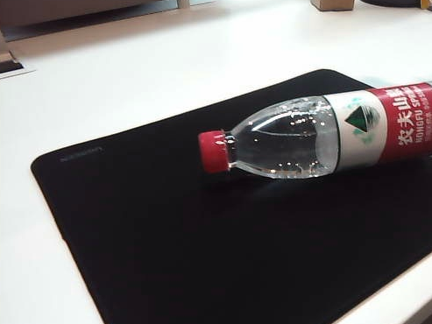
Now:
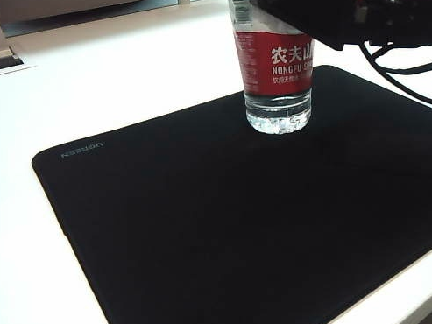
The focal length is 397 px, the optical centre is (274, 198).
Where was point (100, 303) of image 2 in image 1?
[99, 308]
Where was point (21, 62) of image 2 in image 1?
[21, 66]
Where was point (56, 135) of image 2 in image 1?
[55, 140]
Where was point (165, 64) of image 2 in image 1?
[164, 68]
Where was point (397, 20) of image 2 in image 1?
moved
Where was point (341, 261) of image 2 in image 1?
[340, 265]
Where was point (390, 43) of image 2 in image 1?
moved
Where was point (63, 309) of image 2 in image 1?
[62, 315]
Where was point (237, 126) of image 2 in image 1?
hidden
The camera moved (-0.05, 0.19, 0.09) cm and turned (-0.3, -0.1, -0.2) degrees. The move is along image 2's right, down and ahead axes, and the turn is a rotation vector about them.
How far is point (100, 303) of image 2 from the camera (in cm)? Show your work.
Match in image 1: (99, 308)
Lens distortion: small
With the camera's turn undone = (99, 308) rotated by (0.3, 0.1, 0.2) degrees = (100, 305)
Shift in y = 305 - 303 = 2 px, too small to triangulate
Estimated depth: about 23.4 cm
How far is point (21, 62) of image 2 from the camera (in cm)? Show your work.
Match in image 1: (21, 66)
Lens distortion: small
With the camera's turn undone = (21, 66) rotated by (0.3, 0.1, 0.2) degrees = (22, 63)
Shift in x = 22 - 21 = 1 px, too small to triangulate
Estimated depth: about 52.0 cm
